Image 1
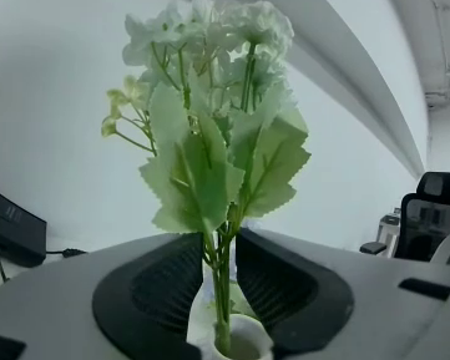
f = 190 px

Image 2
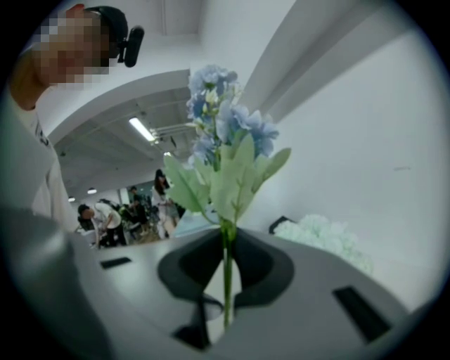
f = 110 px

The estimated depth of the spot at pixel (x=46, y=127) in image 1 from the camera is 25 centimetres.
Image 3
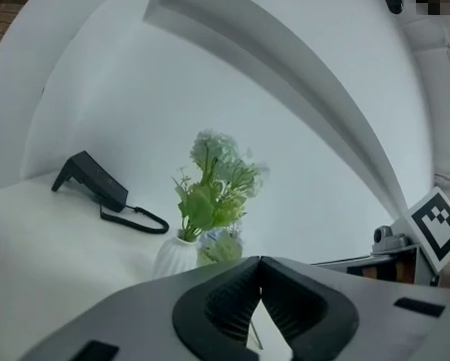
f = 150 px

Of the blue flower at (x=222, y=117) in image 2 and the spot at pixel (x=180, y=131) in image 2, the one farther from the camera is the spot at pixel (x=180, y=131) in image 2.
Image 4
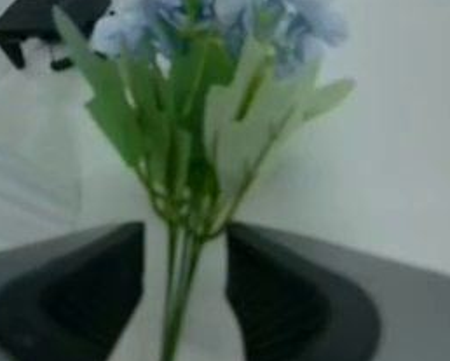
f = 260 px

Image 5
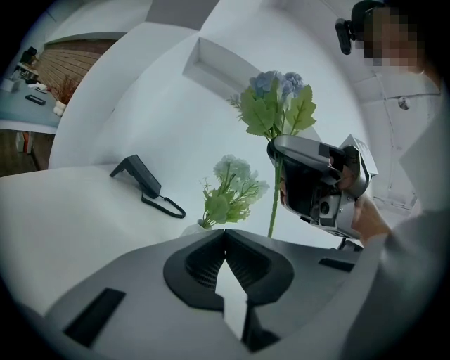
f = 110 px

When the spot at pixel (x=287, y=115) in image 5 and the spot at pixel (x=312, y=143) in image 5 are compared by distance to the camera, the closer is the spot at pixel (x=312, y=143) in image 5.
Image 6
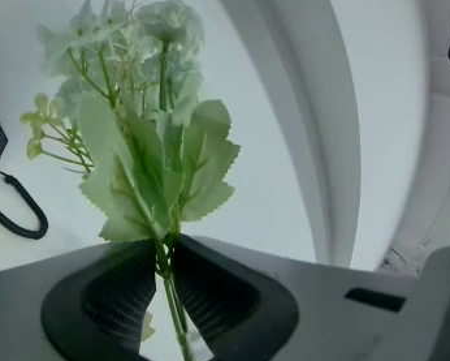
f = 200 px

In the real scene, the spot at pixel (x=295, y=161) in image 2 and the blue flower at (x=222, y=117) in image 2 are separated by 44 centimetres, point to point.
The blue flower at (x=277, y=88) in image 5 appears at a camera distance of 13 centimetres.
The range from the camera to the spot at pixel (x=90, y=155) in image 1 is 30 centimetres.
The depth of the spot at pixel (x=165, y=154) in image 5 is 46 centimetres.
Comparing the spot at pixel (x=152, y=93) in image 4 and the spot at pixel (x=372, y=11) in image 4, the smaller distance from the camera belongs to the spot at pixel (x=152, y=93) in image 4.
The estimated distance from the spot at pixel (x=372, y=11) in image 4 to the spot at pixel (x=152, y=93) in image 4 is 19 centimetres.
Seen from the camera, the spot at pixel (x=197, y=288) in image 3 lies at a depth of 7 centimetres.
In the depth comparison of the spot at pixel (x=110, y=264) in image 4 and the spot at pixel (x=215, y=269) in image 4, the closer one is the spot at pixel (x=110, y=264) in image 4.
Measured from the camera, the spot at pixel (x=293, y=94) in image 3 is 54 centimetres away.
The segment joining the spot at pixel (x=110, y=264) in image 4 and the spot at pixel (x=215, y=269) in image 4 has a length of 6 centimetres.
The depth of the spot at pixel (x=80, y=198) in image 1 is 30 centimetres.
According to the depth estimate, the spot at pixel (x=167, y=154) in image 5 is 46 centimetres from the camera.
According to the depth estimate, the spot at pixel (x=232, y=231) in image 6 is 67 centimetres from the camera.
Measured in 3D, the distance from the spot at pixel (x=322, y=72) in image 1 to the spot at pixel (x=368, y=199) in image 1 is 86 centimetres.
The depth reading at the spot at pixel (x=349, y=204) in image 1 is 86 centimetres.
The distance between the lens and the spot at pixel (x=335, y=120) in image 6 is 60 centimetres.
